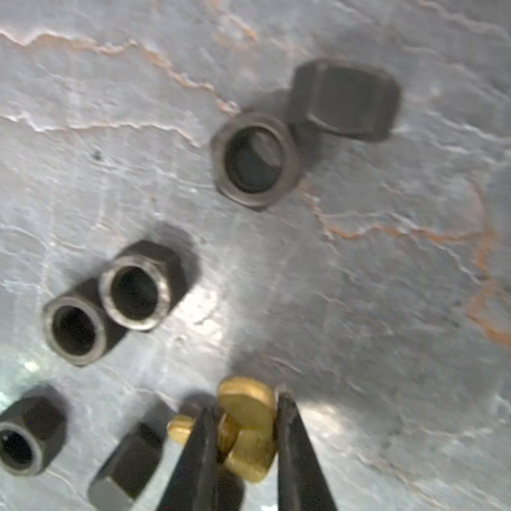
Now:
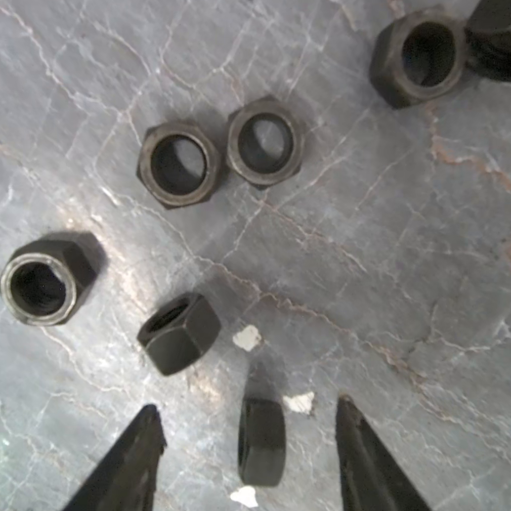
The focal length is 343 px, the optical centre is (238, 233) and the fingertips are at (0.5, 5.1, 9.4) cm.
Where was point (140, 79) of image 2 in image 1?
[42, 255]
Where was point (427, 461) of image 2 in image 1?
out of view
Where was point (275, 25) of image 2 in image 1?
[128, 171]
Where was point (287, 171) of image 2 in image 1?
[160, 312]
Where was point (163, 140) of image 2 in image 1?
[57, 313]
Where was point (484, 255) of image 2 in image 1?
[437, 325]
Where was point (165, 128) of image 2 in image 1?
[54, 303]
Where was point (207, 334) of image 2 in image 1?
[137, 474]
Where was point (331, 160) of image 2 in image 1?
[222, 272]
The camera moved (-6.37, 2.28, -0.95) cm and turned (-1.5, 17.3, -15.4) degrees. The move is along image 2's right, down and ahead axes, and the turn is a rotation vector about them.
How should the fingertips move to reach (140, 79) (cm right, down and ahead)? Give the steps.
Same point in image 1: (42, 255)
Lens distortion: small
Corrected for the turn = (42, 255) rotated by (1.5, -17.3, 15.4) degrees = (-126, 167)
Disparity in x = -126 − 140 = -266 px
Pixels from centre = -126 − 238 = -364 px
Depth = (focal length × move right − pixels from centre × move ahead) / disparity = (343 × (-6.37) − (-364) × (-0.95)) / (-266) = (-2184.91 − 345.8) / (-266) = -2530.71 / (-266) = 9.5 cm
Right of the camera ≈ -2.7 cm
Down from the camera ≈ -4.0 cm
From the fingertips = (right, down, depth) − fingertips = (-2.7, -4.0, 9.5) − (0.5, 5.1, 9.4) = (-3.2, -9.1, 0.1) cm
Between the fingers? no
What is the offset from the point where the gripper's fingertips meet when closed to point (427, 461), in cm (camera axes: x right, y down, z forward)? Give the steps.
Same point in image 1: out of view, so can't triangulate
Depth ≈ 12.7 cm
Right of the camera ≈ 7.0 cm
Down from the camera ≈ 7.9 cm
From the fingertips = (right, down, depth) − fingertips = (7.0, 7.9, 12.7) − (0.5, 5.1, 9.4) = (6.5, 2.8, 3.3) cm
Between the fingers? no
